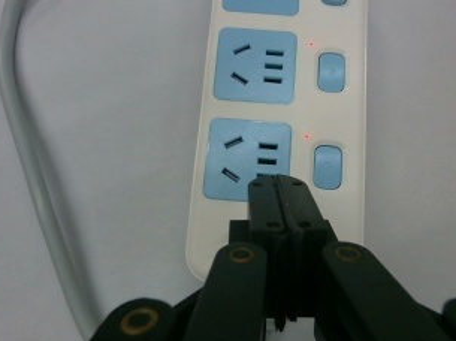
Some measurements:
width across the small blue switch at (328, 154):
11 mm
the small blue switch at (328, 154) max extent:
18 mm
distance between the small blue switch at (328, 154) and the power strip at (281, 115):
25 mm
